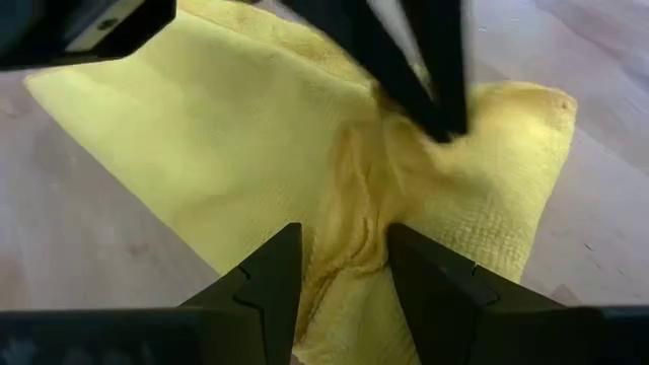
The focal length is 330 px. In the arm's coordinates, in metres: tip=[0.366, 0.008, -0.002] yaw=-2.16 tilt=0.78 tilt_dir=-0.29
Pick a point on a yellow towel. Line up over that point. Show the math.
Yellow towel: at (235, 122)
Going straight down, the gripper lands at: (354, 237)
Gap right in the picture ≈ -0.054 m
Gap up in the picture ≈ 0.057 m
Picture right, in the arm's axes = (cos(yaw), sin(yaw)) = (cos(-2.16), sin(-2.16)) = (-0.556, -0.831)
Picture up, in the arm's axes = (-sin(yaw), cos(yaw)) = (0.831, -0.556)
Move = gap right * picture right + gap up * picture up = -0.054 * (-0.556, -0.831) + 0.057 * (0.831, -0.556) = (0.077, 0.013) m
Target = tip + move = (0.366, 0.008) + (0.077, 0.013) = (0.443, 0.021) m
Length of the move = sqrt(0.077^2 + 0.013^2) = 0.078 m
Lined up before the move (within 0.02 m)? 0.078 >= 0.02, so no
